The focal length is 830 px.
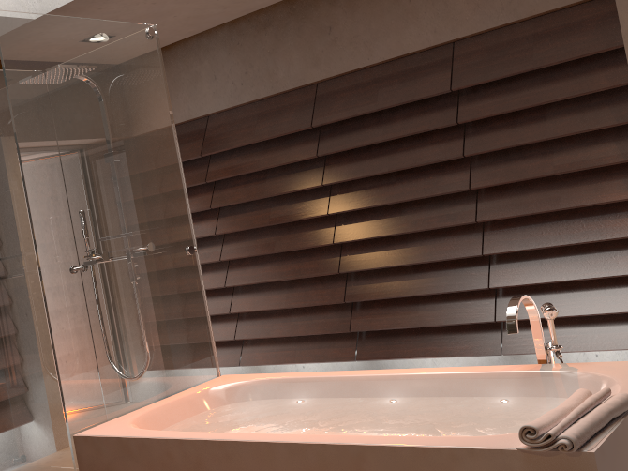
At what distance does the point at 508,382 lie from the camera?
3030mm

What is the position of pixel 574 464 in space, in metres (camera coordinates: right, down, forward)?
(0.63, 0.56, 2.10)

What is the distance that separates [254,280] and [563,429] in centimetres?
377

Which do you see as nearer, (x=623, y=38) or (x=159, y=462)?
(x=159, y=462)

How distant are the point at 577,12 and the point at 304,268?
7.52ft

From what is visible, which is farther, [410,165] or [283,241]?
[283,241]

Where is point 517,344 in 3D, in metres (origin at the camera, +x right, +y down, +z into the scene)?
(1.13, 0.60, 4.74)

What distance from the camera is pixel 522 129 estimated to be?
15.0 ft

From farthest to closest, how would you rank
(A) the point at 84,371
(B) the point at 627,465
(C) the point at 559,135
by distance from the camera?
(C) the point at 559,135
(A) the point at 84,371
(B) the point at 627,465

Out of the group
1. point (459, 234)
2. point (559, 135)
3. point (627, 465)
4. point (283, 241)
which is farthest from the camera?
point (283, 241)

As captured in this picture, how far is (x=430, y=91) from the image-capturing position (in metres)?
4.81

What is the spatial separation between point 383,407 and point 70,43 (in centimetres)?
198

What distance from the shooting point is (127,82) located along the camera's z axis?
3.71 m

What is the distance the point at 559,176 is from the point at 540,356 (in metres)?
1.71

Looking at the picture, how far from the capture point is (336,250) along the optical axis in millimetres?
5403

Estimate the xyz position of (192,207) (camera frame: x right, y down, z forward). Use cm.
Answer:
(-88, -20, 599)

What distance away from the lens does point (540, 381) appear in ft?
9.70

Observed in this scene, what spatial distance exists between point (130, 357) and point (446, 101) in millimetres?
2403

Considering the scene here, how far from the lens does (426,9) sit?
15.8 feet

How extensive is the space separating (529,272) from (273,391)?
175 cm

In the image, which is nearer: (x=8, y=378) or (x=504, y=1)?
(x=8, y=378)

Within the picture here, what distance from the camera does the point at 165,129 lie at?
387 cm

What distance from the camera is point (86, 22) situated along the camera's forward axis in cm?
356
